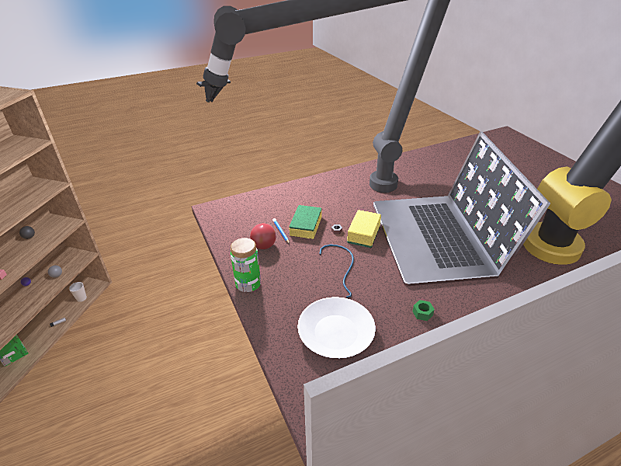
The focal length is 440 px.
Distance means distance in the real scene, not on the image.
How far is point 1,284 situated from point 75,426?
24.39 inches

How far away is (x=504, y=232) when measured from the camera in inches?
40.64

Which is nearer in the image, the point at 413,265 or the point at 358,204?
the point at 413,265

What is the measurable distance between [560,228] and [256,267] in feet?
2.39

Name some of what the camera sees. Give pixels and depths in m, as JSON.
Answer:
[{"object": "plate", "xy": [336, 327], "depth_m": 0.927}, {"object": "ball", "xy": [263, 236], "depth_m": 1.092}, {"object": "nut", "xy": [424, 307], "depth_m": 0.963}]

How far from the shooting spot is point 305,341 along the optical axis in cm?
87.8

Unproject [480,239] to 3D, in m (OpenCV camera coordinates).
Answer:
(0.434, 0.017, 1.119)

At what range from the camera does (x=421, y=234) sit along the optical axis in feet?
3.79

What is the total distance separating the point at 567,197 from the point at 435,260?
32.3cm

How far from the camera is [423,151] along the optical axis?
1545mm

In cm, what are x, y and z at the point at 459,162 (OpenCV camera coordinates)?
(50.2, -23.7, 147.7)

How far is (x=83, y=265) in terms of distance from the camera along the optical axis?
207.8 cm

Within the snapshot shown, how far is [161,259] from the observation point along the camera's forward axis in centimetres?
243.0

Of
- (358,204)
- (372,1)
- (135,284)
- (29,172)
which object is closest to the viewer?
(372,1)

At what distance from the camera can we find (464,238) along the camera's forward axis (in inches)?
44.85

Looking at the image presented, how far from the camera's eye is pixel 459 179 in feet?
4.09

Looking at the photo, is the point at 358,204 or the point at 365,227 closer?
the point at 365,227

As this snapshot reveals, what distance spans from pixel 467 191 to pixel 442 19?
17.38 inches
